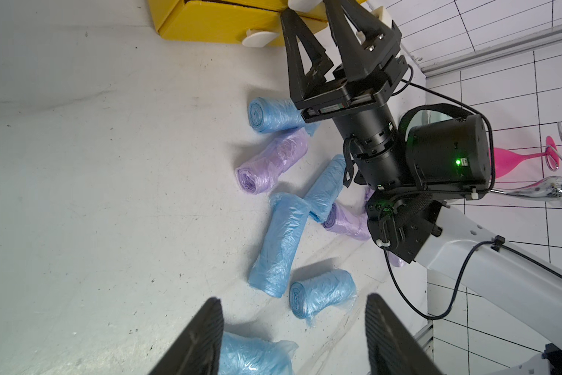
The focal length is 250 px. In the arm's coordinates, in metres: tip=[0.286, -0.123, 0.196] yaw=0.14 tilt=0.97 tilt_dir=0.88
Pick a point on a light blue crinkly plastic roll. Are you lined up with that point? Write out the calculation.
Light blue crinkly plastic roll: pixel (327, 289)
Going straight down, the gripper lands at: (136, 242)
Offset right in the picture: about 0.228 m
Offset up in the picture: about -0.085 m
Picture right, in the arm's axes = (cos(yaw), sin(yaw)) = (cos(0.14), sin(0.14)) = (0.990, 0.140)
Picture up, in the arm's axes = (-sin(yaw), cos(yaw)) = (-0.140, 0.990)
Move = offset right * picture right + offset up * picture up = 0.228 * (0.990, 0.140) + (-0.085) * (-0.140, 0.990) = (0.238, -0.052) m
New position = tip + move = (0.286, -0.123) + (0.238, -0.052) = (0.524, -0.175) m
Distance to move = sqrt(0.238^2 + (-0.052)^2) = 0.244 m
Lined up (within 0.02 m)? 0.244 >= 0.02, so no
